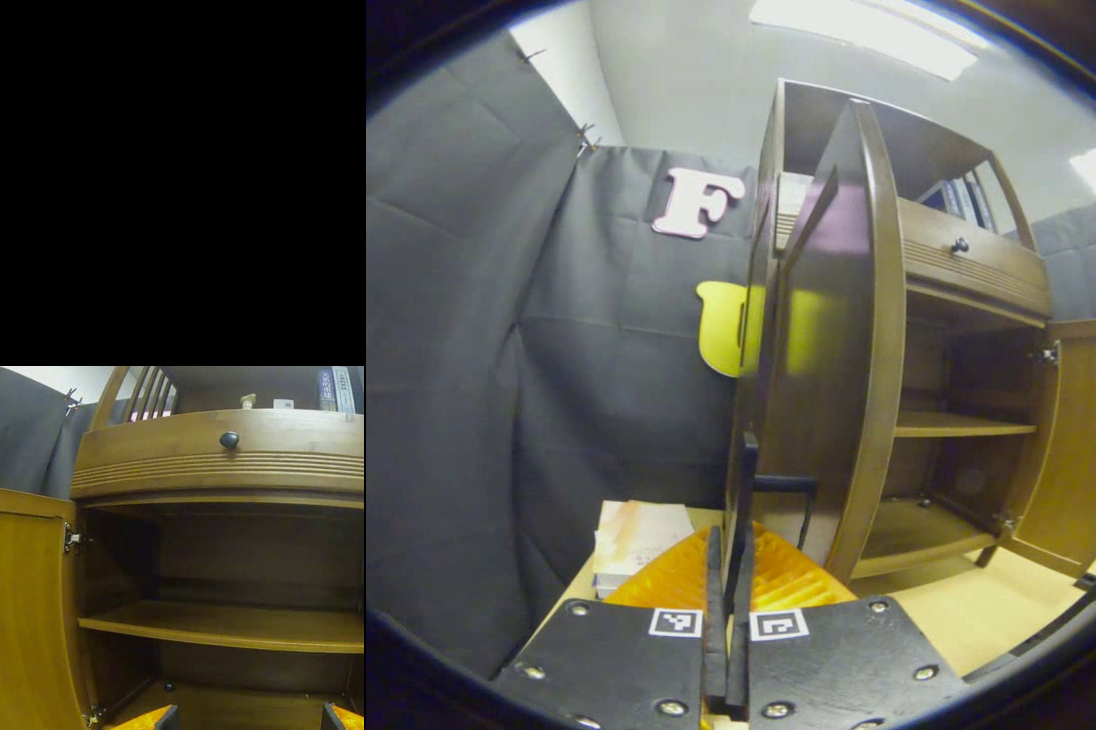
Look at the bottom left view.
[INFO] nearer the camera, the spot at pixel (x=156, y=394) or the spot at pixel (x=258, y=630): the spot at pixel (x=258, y=630)
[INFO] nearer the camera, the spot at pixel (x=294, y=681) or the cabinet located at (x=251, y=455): the cabinet located at (x=251, y=455)
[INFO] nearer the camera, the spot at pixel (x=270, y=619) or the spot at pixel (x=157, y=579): the spot at pixel (x=270, y=619)
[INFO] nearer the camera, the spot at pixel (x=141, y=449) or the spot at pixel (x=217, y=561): the spot at pixel (x=141, y=449)
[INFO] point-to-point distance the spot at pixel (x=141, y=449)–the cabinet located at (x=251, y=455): 0.171 m
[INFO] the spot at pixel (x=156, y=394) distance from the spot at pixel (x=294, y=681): 1.013 m
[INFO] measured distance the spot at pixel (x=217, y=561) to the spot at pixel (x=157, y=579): 0.183 m
